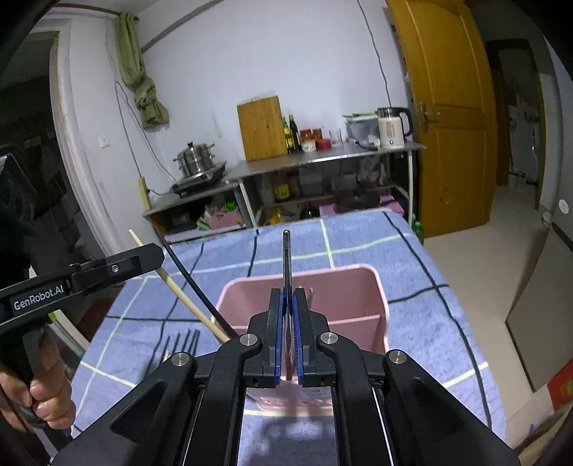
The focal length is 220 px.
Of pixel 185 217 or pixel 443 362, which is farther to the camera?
pixel 185 217

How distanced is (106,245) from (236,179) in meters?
0.939

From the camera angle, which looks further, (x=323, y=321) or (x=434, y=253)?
(x=434, y=253)

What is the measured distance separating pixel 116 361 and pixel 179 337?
16.5 cm

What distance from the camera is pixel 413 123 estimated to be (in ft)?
3.417

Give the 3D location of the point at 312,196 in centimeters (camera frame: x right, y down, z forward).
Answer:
(19.5, -30.8, 151.1)

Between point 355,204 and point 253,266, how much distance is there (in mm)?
1016

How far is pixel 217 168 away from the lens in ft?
4.347

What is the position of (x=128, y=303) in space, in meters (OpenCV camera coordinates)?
(-0.399, 0.158, 0.446)

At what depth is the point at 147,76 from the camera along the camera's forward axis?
1.108 meters

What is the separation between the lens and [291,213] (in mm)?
1665

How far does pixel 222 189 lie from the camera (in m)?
1.186

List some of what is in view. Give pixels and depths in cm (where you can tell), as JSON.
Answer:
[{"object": "pink divided utensil holder", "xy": [343, 297], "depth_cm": 21.0}, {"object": "dark metal utensil handle", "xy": [286, 258]}, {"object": "dark fork", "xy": [187, 340], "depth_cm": 32.9}, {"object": "blue checked cloth", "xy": [423, 272], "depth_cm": 32.1}]

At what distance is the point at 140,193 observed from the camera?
1.239m

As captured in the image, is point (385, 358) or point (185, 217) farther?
point (185, 217)

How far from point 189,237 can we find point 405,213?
1451 millimetres

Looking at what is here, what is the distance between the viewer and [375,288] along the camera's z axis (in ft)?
0.586

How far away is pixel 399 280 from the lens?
0.329m
